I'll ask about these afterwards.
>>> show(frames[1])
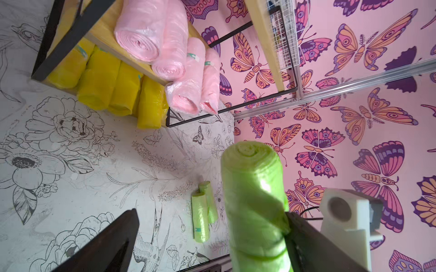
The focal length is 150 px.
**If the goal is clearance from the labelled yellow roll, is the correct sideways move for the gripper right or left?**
Right.

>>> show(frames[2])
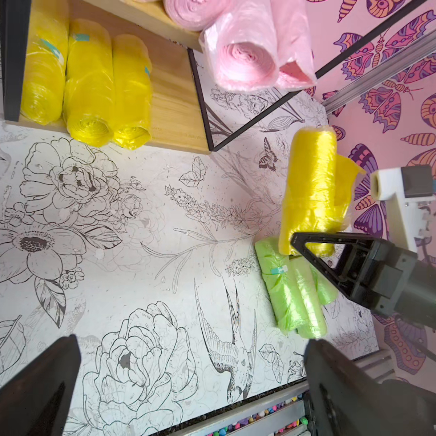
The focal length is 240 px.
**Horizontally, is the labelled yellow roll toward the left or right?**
Left.

